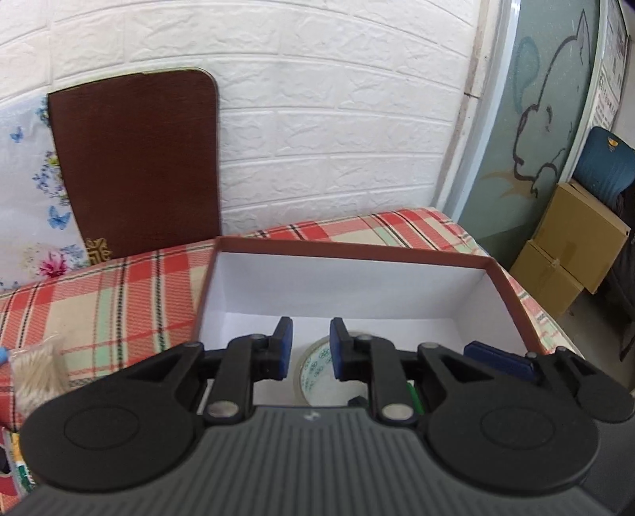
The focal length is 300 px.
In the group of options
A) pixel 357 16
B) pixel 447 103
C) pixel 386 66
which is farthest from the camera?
pixel 447 103

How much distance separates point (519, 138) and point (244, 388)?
0.848 meters

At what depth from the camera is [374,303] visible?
288mm

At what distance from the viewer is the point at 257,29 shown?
10.38 inches

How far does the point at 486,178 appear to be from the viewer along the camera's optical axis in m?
0.624

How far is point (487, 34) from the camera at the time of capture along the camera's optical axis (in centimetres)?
35.4

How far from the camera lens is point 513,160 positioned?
2.094 feet

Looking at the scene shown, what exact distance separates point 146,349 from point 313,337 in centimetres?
16.4

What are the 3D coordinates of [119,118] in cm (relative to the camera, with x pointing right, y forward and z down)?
(-20.2, 24.3, -14.6)

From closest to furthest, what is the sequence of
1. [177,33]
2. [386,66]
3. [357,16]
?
[177,33], [357,16], [386,66]

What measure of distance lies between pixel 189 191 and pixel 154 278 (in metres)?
0.113

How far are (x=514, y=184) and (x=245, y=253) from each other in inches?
33.54

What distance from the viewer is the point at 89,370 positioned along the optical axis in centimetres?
21.1

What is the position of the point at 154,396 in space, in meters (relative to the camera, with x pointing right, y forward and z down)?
(-0.038, 0.060, 0.035)

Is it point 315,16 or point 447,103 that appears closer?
point 315,16

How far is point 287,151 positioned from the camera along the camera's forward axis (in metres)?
0.390

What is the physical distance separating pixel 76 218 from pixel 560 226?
4.330 feet

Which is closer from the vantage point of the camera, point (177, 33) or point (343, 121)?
point (177, 33)

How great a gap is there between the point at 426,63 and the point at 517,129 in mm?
388

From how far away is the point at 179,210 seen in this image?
1.128ft

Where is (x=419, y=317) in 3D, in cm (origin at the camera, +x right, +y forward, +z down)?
(12.2, 30.9, 6.9)

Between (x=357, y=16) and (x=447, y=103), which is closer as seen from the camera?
(x=357, y=16)

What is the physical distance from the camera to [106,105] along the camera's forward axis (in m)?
0.226
